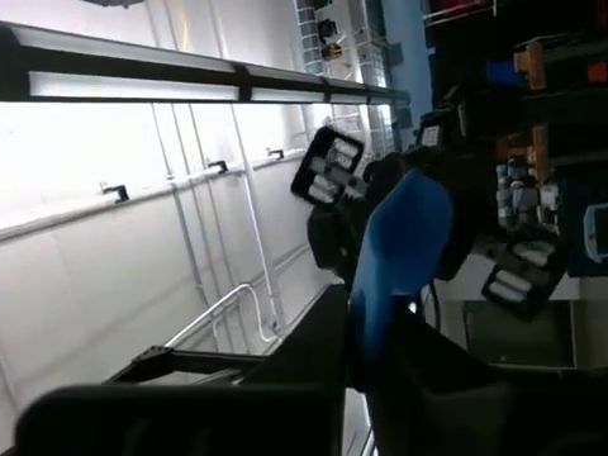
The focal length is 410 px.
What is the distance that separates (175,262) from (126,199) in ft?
1.805

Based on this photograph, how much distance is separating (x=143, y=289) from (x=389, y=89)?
3517mm

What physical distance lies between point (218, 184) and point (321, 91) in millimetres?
1026

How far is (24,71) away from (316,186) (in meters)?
1.225

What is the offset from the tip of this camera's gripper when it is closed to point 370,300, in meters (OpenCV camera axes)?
(0.002, -0.005, -0.027)

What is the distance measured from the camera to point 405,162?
0.816 ft

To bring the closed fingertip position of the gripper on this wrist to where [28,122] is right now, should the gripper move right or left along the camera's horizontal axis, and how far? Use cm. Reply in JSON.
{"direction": "left", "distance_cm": 124.8}

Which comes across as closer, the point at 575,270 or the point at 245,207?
the point at 575,270

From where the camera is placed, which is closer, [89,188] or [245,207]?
[89,188]

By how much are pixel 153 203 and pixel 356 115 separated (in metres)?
2.579

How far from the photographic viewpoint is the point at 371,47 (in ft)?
14.703

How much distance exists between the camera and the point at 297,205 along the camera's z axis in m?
4.034

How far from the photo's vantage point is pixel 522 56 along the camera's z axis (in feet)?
7.469

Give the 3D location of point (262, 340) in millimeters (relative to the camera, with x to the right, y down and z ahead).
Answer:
(-349, 949, 3469)

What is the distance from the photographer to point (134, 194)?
92.52 inches

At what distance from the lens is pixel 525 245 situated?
25.3 centimetres

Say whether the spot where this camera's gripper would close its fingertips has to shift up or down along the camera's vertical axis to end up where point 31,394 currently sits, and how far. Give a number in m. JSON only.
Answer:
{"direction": "down", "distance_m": 0.717}

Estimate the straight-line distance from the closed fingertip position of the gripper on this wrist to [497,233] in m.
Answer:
0.181

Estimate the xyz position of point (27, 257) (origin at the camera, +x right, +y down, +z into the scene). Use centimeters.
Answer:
(-122.7, 13.2, 180.9)

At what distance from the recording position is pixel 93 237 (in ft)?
6.924

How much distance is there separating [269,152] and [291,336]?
11.888 ft

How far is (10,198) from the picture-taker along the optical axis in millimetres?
1752

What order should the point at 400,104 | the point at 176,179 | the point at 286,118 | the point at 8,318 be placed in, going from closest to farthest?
the point at 8,318
the point at 176,179
the point at 286,118
the point at 400,104

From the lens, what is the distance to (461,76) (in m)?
4.208

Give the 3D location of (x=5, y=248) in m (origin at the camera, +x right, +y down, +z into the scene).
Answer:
(-1.267, 0.089, 1.732)

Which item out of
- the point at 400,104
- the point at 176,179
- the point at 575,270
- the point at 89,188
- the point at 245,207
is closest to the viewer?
the point at 89,188

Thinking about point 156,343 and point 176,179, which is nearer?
point 156,343
